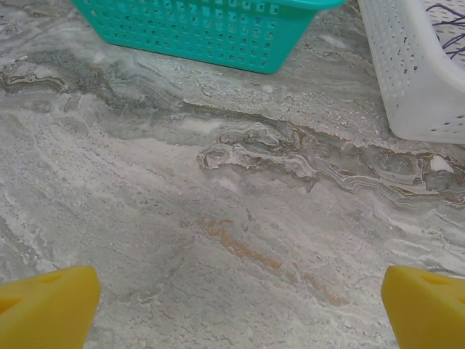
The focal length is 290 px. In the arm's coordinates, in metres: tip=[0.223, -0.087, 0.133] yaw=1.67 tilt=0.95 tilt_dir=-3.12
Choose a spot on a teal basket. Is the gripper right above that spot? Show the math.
Teal basket: pixel (248, 35)
Going straight down, the gripper lands at: (223, 307)
Gap right in the picture ≈ 0.014 m
Gap up in the picture ≈ 0.207 m
Picture right, in the arm's axes = (cos(yaw), sin(yaw)) = (cos(1.67), sin(1.67)) = (-0.099, 0.995)
Picture up, in the arm's axes = (-sin(yaw), cos(yaw)) = (-0.995, -0.099)
Move = gap right × picture right + gap up × picture up = 0.014 × (-0.099, 0.995) + 0.207 × (-0.995, -0.099) = (-0.207, -0.007) m
New position = tip + move = (0.223, -0.087) + (-0.207, -0.007) = (0.016, -0.094) m
Length of the move = √((-0.207)² + (-0.007)²) = 0.207 m
Lined up (within 0.02 m)? 0.207 ≥ 0.02, so no
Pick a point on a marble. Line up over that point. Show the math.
Marble: pixel (241, 206)
Going straight down, the gripper lands at: (223, 307)
Gap right in the picture ≈ 0.013 m
Gap up in the picture ≈ 0.075 m
Picture right, in the arm's axes = (cos(yaw), sin(yaw)) = (cos(1.67), sin(1.67)) = (-0.099, 0.995)
Picture up, in the arm's axes = (-sin(yaw), cos(yaw)) = (-0.995, -0.099)
Move = gap right × picture right + gap up × picture up = 0.013 × (-0.099, 0.995) + 0.075 × (-0.995, -0.099) = (-0.076, 0.006) m
New position = tip + move = (0.223, -0.087) + (-0.076, 0.006) = (0.147, -0.081) m
Length of the move = √((-0.076)² + 0.006²) = 0.076 m
Lined up already (within 0.02 m)? 0.076 ≥ 0.02, so no
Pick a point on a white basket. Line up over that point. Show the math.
White basket: pixel (422, 83)
Going straight down, the gripper lands at: (223, 307)
Gap right in the picture ≈ 0.138 m
Gap up in the picture ≈ 0.143 m
Picture right, in the arm's axes = (cos(yaw), sin(yaw)) = (cos(1.67), sin(1.67)) = (-0.099, 0.995)
Picture up, in the arm's axes = (-sin(yaw), cos(yaw)) = (-0.995, -0.099)
Move = gap right × picture right + gap up × picture up = 0.138 × (-0.099, 0.995) + 0.143 × (-0.995, -0.099) = (-0.156, 0.123) m
New position = tip + move = (0.223, -0.087) + (-0.156, 0.123) = (0.067, 0.036) m
Length of the move = √((-0.156)² + 0.123²) = 0.199 m
Lined up already (within 0.02 m)? 0.199 ≥ 0.02, so no
